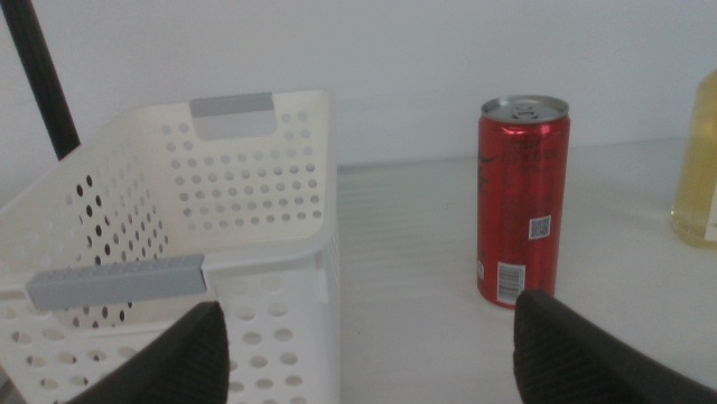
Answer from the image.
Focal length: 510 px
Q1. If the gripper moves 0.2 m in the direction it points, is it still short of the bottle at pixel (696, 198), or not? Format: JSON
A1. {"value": true}

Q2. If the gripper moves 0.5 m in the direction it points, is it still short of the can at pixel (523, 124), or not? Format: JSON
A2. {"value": false}

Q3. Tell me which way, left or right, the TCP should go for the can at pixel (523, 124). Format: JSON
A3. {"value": "right"}

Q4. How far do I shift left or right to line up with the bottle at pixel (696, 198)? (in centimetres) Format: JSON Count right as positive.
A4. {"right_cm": 27.0}

